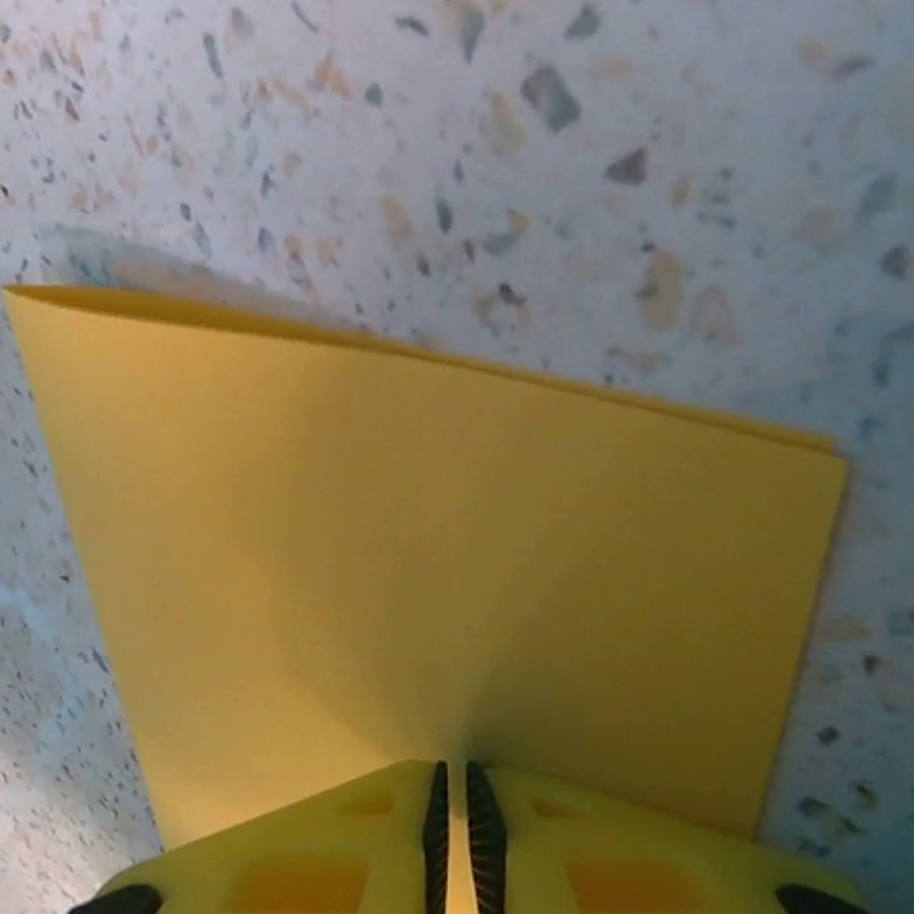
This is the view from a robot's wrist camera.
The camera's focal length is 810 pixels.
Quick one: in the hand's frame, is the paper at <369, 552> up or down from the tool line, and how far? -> 3.0 cm up
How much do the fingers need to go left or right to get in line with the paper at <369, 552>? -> 1.0 cm left
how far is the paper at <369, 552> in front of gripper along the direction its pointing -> about 0.6 cm
